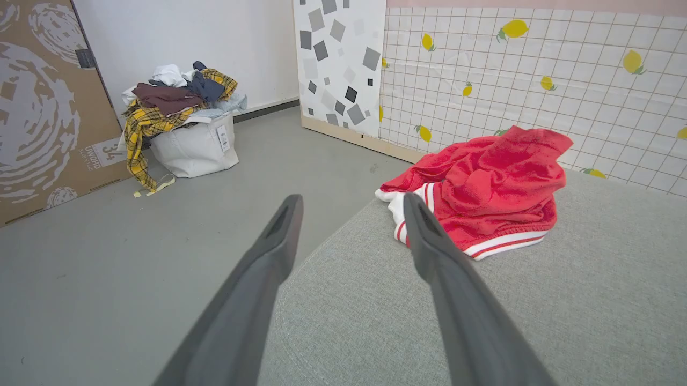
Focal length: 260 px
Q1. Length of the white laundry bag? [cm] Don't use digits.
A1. thirty-four centimetres

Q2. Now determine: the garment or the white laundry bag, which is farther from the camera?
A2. the white laundry bag

